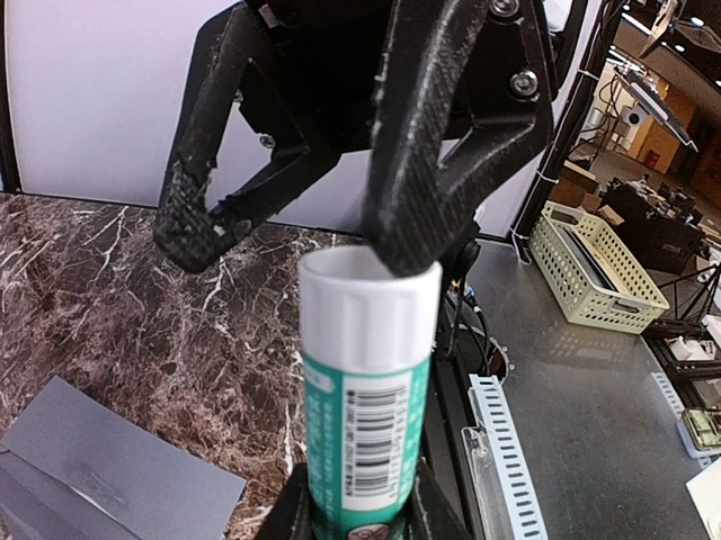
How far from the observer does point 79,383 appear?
0.995ft

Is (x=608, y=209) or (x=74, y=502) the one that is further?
(x=608, y=209)

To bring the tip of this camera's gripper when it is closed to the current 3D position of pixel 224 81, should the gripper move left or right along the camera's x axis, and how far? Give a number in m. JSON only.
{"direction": "left", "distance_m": 0.036}

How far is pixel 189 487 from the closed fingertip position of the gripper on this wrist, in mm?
247

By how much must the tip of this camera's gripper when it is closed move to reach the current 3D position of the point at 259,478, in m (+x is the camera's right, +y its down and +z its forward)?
(-0.079, 0.120, 0.195)

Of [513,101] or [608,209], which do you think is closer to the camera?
[513,101]

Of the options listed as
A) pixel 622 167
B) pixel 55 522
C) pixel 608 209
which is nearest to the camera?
pixel 55 522

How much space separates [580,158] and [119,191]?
417.7 cm

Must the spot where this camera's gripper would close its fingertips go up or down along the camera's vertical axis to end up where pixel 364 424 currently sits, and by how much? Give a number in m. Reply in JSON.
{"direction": "up", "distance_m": 0.029}

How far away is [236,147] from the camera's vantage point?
0.569m

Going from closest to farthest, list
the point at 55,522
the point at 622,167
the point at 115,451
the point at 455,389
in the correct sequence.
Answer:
the point at 55,522 < the point at 115,451 < the point at 455,389 < the point at 622,167

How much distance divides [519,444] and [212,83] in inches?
16.51

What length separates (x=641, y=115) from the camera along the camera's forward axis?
0.588 m

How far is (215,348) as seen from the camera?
1.261 ft

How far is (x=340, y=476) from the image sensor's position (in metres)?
0.065

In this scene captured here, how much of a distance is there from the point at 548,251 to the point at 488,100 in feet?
2.073

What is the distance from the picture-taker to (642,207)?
2.647 m

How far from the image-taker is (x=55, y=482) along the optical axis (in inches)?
8.76

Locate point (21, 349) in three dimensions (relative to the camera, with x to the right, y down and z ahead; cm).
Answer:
(-35.4, 8.4, 30.5)

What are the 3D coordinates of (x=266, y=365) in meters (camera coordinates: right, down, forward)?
(-0.087, 0.096, 0.384)

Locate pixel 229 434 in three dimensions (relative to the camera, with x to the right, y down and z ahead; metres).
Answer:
(-0.109, 0.146, 0.313)

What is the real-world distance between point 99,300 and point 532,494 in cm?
51.7

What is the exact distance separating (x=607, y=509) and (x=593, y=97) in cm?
60.1

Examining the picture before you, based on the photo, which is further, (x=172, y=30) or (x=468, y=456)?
(x=172, y=30)

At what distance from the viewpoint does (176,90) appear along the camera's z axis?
51.4 cm

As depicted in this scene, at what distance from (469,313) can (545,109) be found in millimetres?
441

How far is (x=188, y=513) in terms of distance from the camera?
244mm
